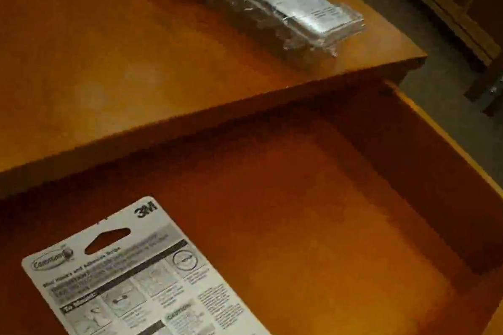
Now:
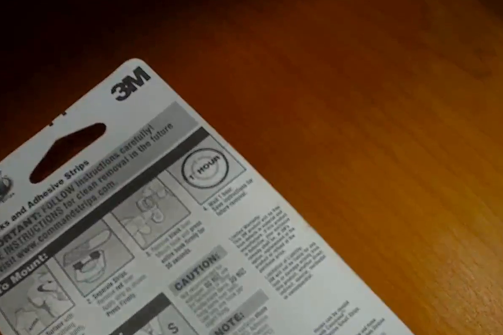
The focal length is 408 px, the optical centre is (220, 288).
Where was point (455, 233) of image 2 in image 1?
[313, 305]
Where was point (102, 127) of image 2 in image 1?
[128, 230]
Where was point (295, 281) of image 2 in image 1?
[229, 321]
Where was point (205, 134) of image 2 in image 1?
[185, 243]
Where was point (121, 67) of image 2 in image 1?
[141, 200]
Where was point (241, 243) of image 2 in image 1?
[202, 299]
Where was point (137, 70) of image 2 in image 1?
[150, 203]
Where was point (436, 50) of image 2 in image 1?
[313, 202]
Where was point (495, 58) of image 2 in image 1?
[348, 209]
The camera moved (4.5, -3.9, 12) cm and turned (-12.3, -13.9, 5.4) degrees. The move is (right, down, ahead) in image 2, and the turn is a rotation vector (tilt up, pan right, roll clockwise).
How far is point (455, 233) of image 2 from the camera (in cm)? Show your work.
In image 1: (313, 305)
Lens distortion: too large to triangulate
Estimated depth ≈ 16.7 cm
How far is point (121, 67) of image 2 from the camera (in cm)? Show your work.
In image 1: (141, 200)
Lens distortion: too large to triangulate
Estimated depth ≈ 15.0 cm
